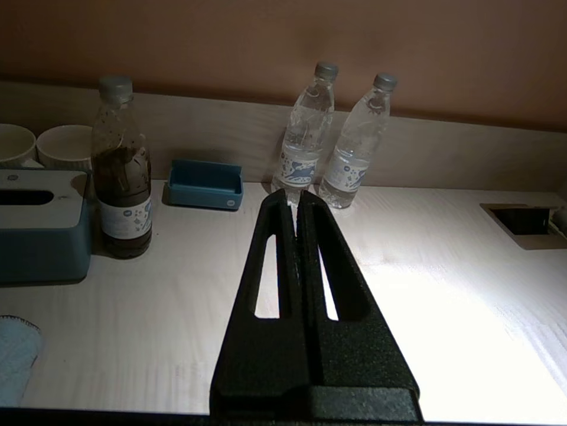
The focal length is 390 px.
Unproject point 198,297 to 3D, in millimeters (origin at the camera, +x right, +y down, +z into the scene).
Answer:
(-105, 104, 466)

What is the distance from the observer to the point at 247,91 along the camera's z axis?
581 mm

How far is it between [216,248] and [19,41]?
0.36m

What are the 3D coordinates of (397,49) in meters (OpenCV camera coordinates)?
(0.174, -0.250, 0.606)

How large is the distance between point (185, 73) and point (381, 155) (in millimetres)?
374

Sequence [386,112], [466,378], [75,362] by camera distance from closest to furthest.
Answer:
1. [75,362]
2. [466,378]
3. [386,112]

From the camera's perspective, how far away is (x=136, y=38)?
0.49m

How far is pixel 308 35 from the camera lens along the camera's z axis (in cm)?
55.1

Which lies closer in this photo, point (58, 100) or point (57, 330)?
point (57, 330)

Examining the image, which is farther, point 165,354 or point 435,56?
point 435,56

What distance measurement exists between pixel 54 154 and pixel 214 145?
22.8cm

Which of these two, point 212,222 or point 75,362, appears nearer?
point 75,362

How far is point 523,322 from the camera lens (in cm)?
57.7

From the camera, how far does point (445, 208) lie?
0.76 metres

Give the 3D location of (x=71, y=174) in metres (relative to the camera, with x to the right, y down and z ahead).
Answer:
(-0.255, -0.047, 0.446)

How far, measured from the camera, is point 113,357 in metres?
0.38

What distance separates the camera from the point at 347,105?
0.64 m

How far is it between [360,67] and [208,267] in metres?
0.38

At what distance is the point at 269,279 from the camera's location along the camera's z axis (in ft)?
1.70

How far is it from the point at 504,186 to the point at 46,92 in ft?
2.90

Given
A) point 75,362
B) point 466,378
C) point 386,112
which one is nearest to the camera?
point 75,362

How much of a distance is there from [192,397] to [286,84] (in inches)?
17.67

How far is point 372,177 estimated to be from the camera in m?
0.74
